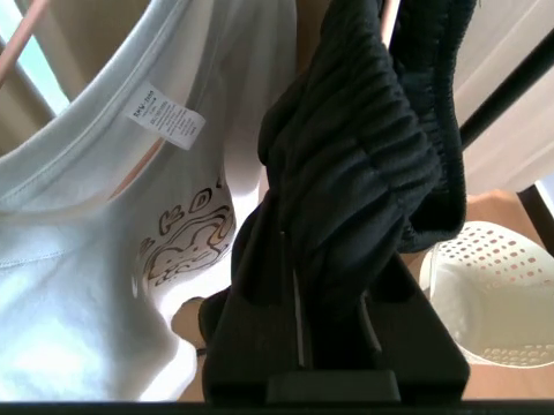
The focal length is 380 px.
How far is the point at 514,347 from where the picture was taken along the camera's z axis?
3.246 feet

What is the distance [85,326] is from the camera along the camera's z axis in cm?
28.8

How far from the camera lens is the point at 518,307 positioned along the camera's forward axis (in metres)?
1.078

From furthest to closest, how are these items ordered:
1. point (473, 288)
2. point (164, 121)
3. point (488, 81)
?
point (473, 288)
point (488, 81)
point (164, 121)

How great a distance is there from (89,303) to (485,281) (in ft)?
4.052

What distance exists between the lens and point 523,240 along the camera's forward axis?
3.407 feet

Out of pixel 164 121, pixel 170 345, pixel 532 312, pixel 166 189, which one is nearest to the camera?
pixel 164 121

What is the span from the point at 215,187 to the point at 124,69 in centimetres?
19.7

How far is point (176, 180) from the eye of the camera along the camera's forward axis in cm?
31.4

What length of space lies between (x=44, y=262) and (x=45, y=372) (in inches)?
4.07

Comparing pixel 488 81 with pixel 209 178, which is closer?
pixel 209 178

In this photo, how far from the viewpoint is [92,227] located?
0.244 m

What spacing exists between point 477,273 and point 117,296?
1205 mm

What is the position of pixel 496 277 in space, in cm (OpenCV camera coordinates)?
(69.1, 21.9, 115.9)

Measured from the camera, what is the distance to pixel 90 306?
0.284 metres

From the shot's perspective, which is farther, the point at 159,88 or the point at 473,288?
the point at 473,288

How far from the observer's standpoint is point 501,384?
1.152m

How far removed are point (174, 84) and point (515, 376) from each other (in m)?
1.385

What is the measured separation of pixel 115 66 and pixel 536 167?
1.450 metres

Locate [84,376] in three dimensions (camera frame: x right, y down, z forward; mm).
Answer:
(-161, 142, 317)

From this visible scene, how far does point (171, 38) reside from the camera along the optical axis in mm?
213

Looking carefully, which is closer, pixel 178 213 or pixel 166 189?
pixel 166 189

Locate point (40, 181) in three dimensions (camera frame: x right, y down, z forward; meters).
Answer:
(-0.112, -0.012, 0.180)
